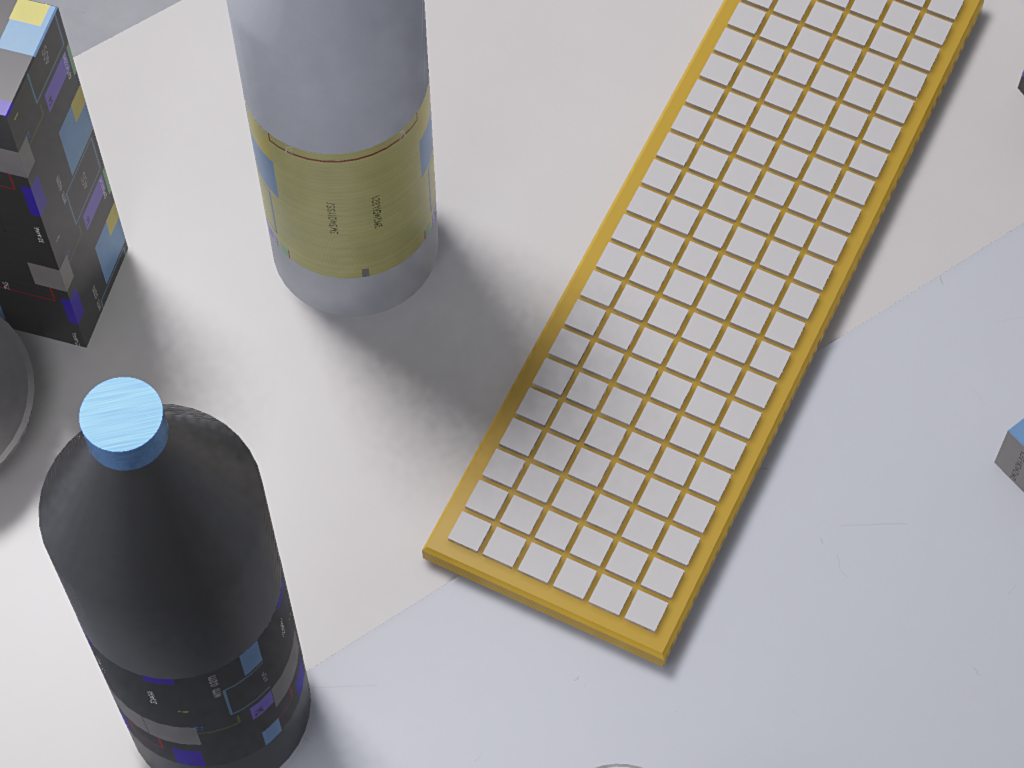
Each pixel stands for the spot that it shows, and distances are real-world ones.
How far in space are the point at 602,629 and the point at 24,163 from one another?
34.9 cm

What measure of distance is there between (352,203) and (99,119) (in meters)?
0.223

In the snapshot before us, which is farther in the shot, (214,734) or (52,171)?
(52,171)

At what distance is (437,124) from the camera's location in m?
1.264

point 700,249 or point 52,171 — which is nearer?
point 52,171

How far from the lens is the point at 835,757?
43.28 inches

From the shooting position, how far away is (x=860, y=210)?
121.8 cm

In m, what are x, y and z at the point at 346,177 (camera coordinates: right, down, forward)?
(-0.078, -0.097, 1.090)

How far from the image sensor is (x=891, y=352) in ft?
3.934

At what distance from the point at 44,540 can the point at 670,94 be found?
1.677 ft

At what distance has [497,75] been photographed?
1278 mm

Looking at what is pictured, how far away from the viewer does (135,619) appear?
0.895 meters

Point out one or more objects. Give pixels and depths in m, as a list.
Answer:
- keyboard (697, 313): 1.194 m

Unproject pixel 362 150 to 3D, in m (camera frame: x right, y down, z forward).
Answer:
(-0.069, -0.108, 1.073)

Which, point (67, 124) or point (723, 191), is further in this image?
point (723, 191)

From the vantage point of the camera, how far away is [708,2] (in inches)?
51.22

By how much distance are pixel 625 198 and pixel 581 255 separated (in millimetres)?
38

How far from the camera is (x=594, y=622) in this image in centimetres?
111.6
